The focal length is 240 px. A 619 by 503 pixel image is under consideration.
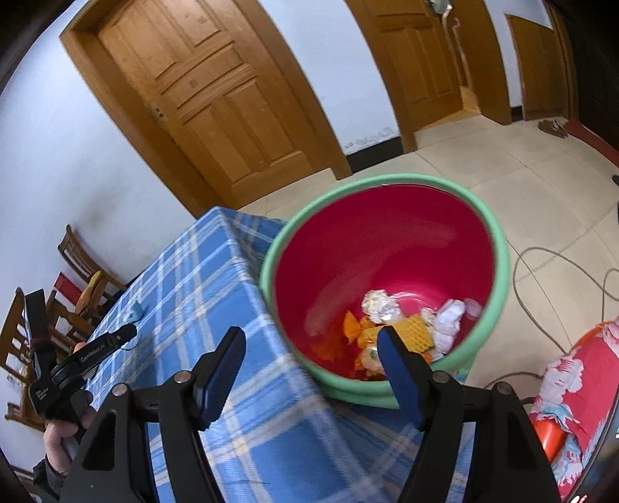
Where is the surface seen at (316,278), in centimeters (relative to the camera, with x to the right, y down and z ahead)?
(0.9, 1.3, 33.6)

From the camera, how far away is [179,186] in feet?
3.870

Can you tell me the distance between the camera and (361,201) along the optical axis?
0.292 m

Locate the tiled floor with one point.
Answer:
(503, 163)

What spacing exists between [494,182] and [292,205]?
1.108 metres

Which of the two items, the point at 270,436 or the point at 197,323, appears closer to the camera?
the point at 270,436

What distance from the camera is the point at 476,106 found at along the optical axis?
50.30 inches

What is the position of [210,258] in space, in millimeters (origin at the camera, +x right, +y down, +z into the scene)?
(-135, -14, 302)

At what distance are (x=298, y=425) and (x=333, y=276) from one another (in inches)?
9.92

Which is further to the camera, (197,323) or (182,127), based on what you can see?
(182,127)

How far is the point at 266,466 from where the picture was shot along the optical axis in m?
0.115

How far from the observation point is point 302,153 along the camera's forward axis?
1.365m

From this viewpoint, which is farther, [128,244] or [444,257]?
[128,244]

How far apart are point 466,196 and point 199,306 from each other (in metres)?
0.305

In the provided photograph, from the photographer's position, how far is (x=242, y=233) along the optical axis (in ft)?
1.473

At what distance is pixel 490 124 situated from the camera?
3.503 feet

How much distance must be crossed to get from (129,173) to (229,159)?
0.656m

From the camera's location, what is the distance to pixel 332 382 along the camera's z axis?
0.170 meters
